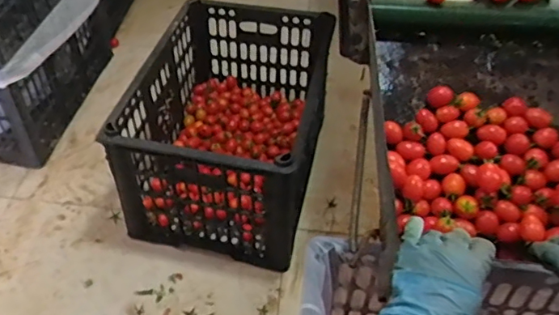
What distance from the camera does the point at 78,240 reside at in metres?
1.04

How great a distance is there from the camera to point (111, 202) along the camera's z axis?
110.0cm

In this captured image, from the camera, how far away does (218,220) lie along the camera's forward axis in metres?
1.01

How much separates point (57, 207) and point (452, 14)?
33.80 inches

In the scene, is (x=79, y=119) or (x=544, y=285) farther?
(x=79, y=119)

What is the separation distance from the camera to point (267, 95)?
4.212 ft

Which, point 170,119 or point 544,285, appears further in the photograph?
point 170,119

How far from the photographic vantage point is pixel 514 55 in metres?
0.72

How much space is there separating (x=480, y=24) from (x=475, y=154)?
0.19 meters

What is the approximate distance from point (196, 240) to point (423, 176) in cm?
53.0

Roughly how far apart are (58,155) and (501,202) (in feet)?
3.17

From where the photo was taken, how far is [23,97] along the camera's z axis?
3.558 ft

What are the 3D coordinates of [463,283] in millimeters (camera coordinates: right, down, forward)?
(160, 110, 488)

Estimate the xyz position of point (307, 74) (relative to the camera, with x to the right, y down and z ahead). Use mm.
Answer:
(62, -193, 1225)

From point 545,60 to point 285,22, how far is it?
567mm

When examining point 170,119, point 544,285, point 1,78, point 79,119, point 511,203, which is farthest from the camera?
point 79,119

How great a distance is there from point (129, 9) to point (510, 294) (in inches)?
53.78

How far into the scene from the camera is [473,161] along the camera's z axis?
652 millimetres

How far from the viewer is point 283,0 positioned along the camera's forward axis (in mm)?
1705

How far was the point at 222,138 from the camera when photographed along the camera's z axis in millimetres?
1172

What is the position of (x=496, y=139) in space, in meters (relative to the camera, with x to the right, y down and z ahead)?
(0.258, -0.022, 0.661)

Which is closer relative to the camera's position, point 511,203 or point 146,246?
point 511,203

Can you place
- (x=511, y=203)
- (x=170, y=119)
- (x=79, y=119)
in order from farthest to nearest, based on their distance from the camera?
(x=79, y=119), (x=170, y=119), (x=511, y=203)
